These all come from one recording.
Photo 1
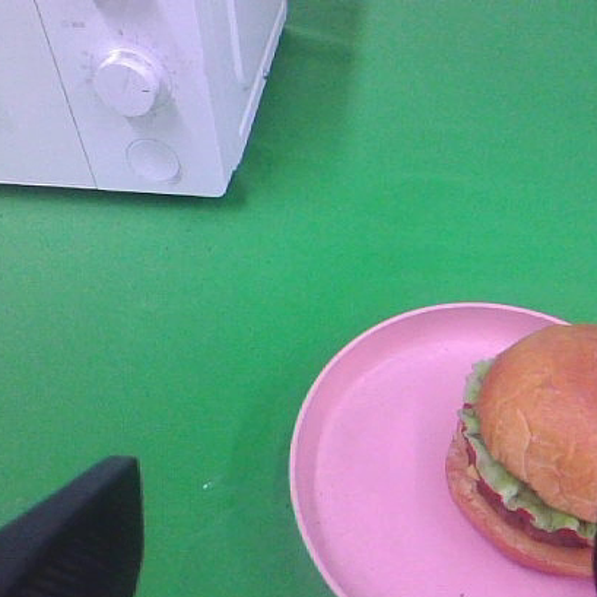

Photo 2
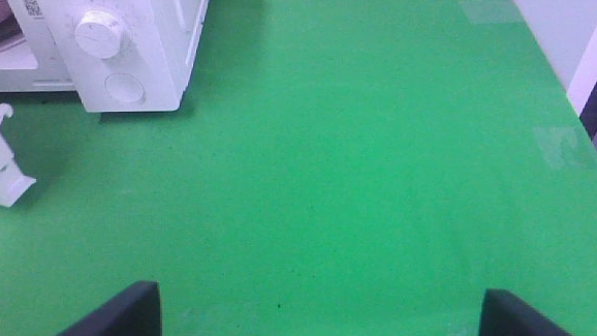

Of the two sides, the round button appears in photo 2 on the left.
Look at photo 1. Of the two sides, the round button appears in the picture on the left.
